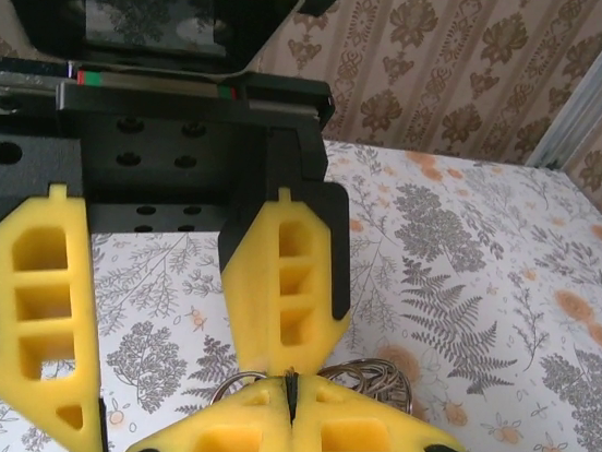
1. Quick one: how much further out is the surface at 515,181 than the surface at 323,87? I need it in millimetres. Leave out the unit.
504
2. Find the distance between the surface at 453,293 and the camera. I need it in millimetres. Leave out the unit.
442
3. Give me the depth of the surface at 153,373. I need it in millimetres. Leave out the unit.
312
